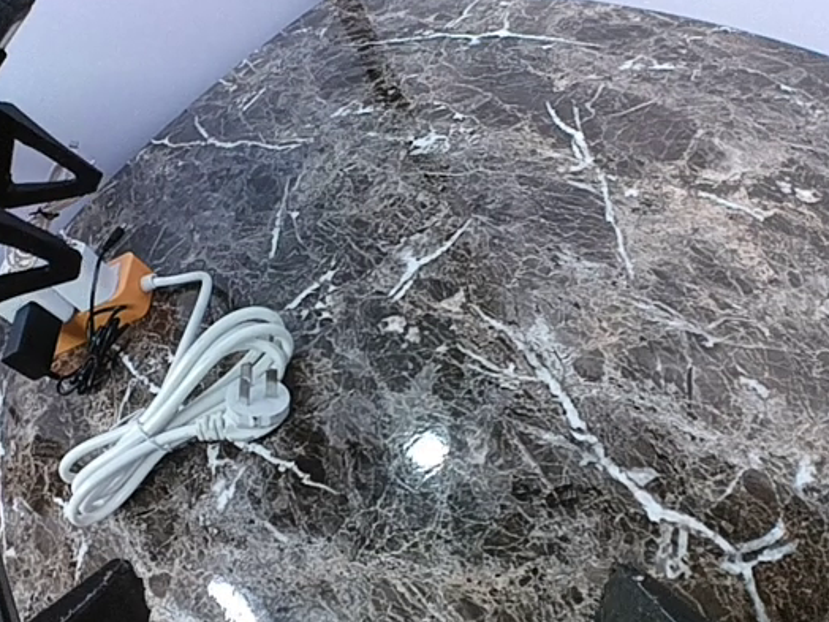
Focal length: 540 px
Picture-wise, is the orange socket strip up or down from the plug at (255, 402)?
Answer: up
Along the image's horizontal axis, which side of the jaws does the plug fall on?
Answer: left
Is the hand placed to the left of the orange socket strip?
Answer: No
